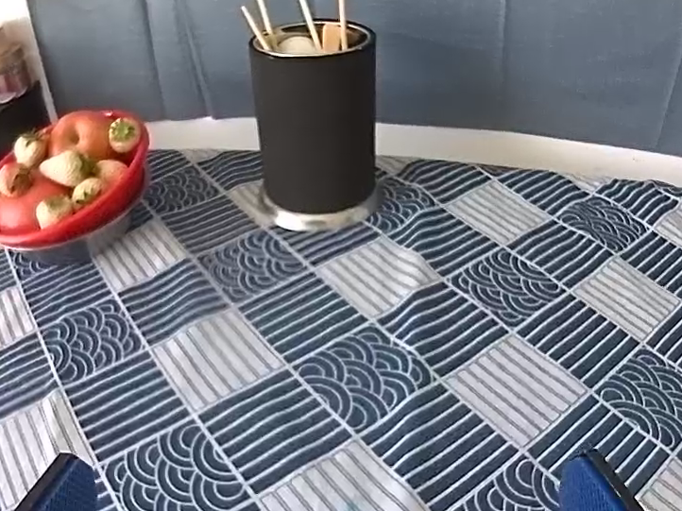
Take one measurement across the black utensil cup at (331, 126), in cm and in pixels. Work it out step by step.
True size ~ 10.1 cm
Endpoints: (259, 133), (375, 123)
Size in the image = sqrt((375 - 259)**2 + (133 - 123)**2) = 116 px
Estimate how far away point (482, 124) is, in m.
0.624
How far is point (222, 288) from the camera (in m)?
0.467
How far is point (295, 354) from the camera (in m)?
0.412
